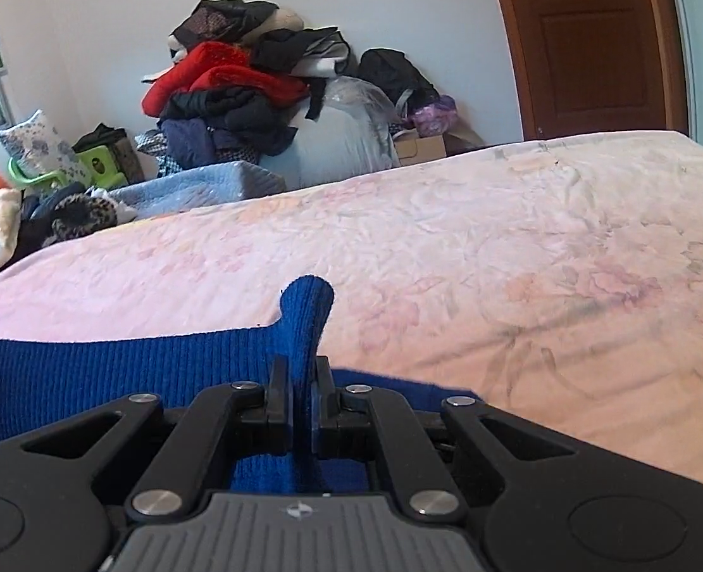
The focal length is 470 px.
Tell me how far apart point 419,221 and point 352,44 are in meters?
1.91

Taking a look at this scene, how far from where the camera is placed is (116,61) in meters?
2.35

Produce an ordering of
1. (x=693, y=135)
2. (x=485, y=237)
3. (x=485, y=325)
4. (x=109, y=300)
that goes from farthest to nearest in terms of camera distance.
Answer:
(x=693, y=135) → (x=109, y=300) → (x=485, y=237) → (x=485, y=325)

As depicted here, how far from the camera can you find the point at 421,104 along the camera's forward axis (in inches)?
76.17

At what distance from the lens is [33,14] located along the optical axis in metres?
2.15

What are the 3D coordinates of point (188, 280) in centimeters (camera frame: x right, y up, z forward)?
(-19.1, 0.5, 53.4)

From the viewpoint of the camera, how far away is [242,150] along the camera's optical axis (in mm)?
1720

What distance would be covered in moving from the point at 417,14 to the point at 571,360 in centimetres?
212.9

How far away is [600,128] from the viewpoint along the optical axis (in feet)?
6.61

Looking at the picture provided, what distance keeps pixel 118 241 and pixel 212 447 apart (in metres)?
0.77

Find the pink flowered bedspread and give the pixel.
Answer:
[525, 261]

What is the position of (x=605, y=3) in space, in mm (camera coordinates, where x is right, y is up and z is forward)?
(1242, 1278, 1690)

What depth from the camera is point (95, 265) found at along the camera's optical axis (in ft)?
2.13

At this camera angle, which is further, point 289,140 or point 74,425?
point 289,140

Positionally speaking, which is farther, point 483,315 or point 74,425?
point 483,315

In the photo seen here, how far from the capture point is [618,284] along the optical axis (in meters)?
0.33

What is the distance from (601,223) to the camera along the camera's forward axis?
1.337ft

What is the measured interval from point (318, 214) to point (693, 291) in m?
0.46
